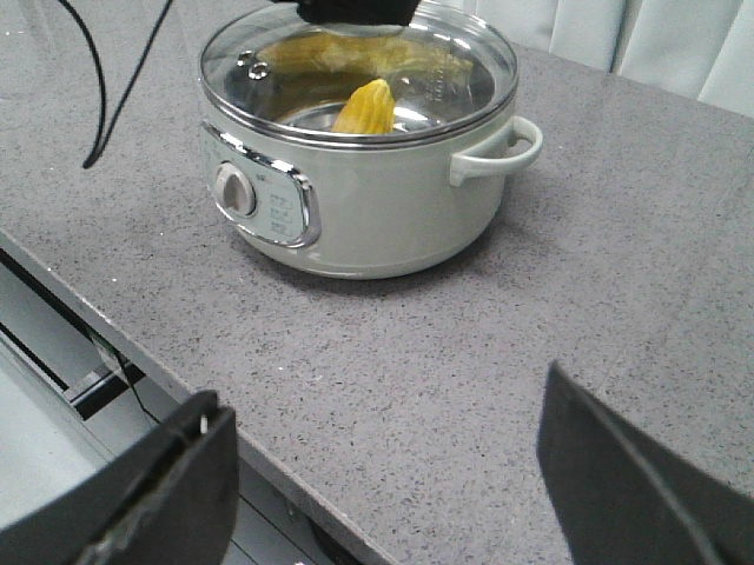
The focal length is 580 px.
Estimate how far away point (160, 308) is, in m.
0.439
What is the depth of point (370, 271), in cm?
42.9
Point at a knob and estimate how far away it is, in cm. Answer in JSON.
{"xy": [233, 193], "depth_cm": 40.5}
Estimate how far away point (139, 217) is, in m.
0.516
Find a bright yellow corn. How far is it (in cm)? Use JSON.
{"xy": [368, 111], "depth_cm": 48.5}
